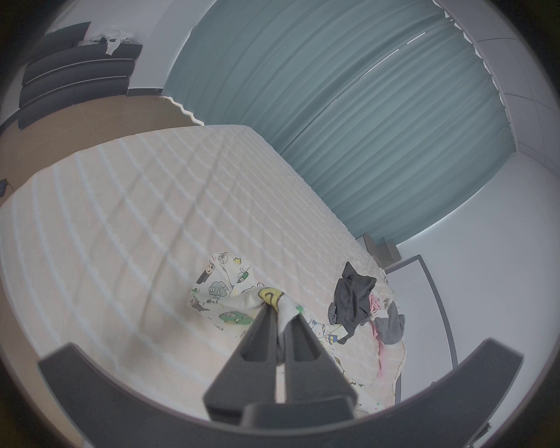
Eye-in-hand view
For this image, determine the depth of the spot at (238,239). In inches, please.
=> 17.8 in
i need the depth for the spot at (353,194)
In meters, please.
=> 1.408 m
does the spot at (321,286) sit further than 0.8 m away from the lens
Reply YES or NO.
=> NO
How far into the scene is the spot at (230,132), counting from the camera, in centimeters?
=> 79.9 cm
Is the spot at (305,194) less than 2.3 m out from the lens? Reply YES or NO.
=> YES
